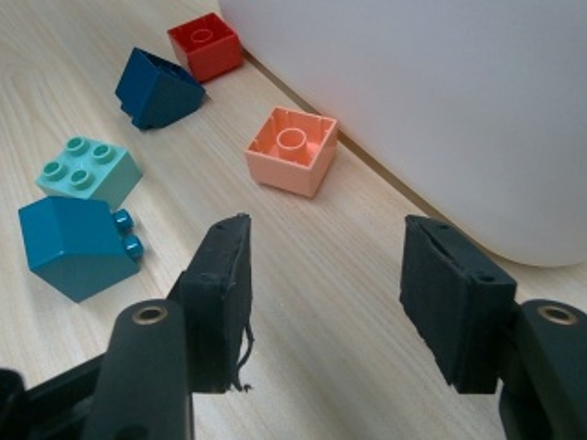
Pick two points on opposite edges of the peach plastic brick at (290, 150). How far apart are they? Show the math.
Real size ≈ 3.6 cm
Endpoints: (279, 188), (302, 112)
Apparent size = √((302 − 279)² + (188 − 112)²) = 79 px
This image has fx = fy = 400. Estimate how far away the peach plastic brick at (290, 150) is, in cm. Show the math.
Depth = focal length × real size / apparent size = 400 × 3.6 / 79 = 18.2 cm
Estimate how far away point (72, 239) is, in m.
0.149
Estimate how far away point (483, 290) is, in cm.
7.0
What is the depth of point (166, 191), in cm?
19.5
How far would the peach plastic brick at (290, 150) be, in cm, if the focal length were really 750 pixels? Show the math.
Depth = focal length × real size / apparent size = 750 × 3.6 / 79 = 34.2 cm
